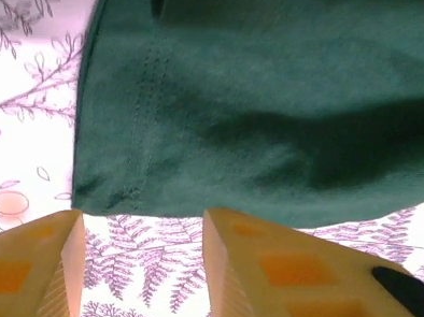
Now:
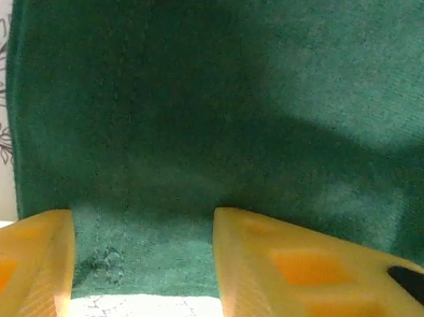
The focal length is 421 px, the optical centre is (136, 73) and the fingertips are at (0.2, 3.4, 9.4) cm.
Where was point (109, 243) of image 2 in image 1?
[134, 184]
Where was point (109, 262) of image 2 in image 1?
[133, 195]
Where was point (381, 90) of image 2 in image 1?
[312, 86]
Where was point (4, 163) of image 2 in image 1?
[69, 127]
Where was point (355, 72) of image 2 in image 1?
[297, 75]
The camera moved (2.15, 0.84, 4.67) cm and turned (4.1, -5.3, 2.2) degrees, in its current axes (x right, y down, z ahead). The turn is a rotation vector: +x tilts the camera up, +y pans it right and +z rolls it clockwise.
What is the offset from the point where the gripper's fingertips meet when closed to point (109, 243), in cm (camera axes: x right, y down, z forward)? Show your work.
Match in image 1: (134, 184)
Lens distortion: small
Corrected for the turn = (134, 184) rotated by (-4.1, 5.3, -2.2) degrees = (178, 217)
Disparity in x = 178 − 109 = 69 px
Pixels from centre = 178 − 136 = 42 px
Depth = (focal length × move right − pixels from centre × move ahead) / disparity = (421 × 2.15 − 42 × 4.67) / 69 = (905.15 − 196.14) / 69 = 709.01 / 69 = 10.3 cm
Right of the camera = (x − centre x) × depth / focal length = (109 − 136) × 10.3 / 421 = -0.7 cm
Down from the camera = (y − centre y) × depth / focal length = (243 − 73) × 10.3 / 421 = 4.2 cm
Offset = (right, down, depth) − fingertips = (-0.7, 4.2, 10.3) − (0.2, 3.4, 9.4) = (-0.9, 0.8, 0.9) cm
Between the fingers? maybe
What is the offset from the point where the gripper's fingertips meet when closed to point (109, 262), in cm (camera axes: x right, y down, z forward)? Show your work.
Match in image 1: (133, 195)
Lens distortion: small
Corrected for the turn = (133, 195) rotated by (-4.1, 5.3, -2.2) degrees = (178, 228)
Disparity in x = 178 − 109 = 69 px
Pixels from centre = 178 − 136 = 42 px
Depth = (focal length × move right − pixels from centre × move ahead) / disparity = (421 × 2.15 − 42 × 4.67) / 69 = (905.15 − 196.14) / 69 = 709.01 / 69 = 10.3 cm
Right of the camera = (x − centre x) × depth / focal length = (109 − 136) × 10.3 / 421 = -0.7 cm
Down from the camera = (y − centre y) × depth / focal length = (262 − 73) × 10.3 / 421 = 4.6 cm
Offset = (right, down, depth) − fingertips = (-0.7, 4.6, 10.3) − (0.2, 3.4, 9.4) = (-0.9, 1.2, 0.9) cm
Between the fingers? maybe
